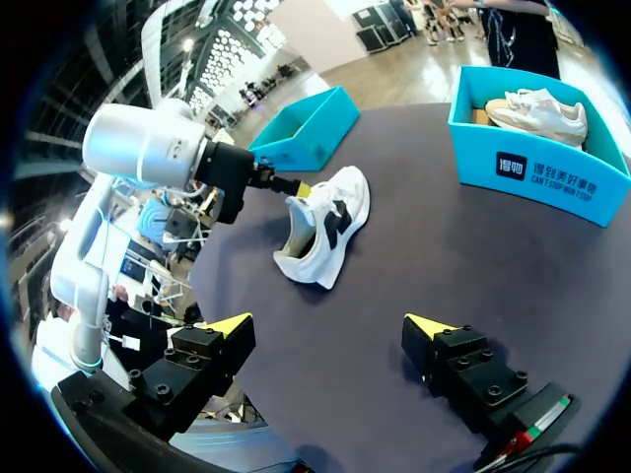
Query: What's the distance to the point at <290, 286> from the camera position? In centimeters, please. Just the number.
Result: 46.9
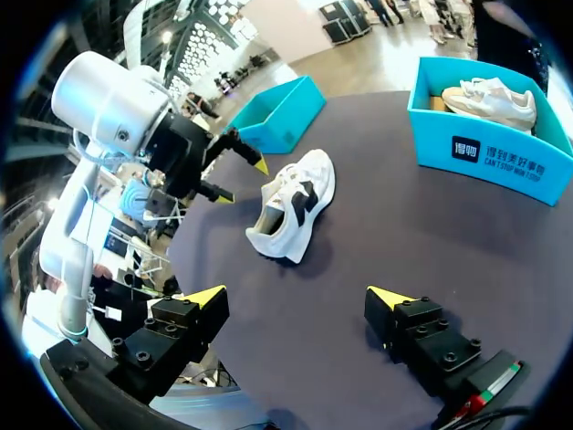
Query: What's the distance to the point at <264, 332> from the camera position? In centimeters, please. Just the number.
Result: 36.5
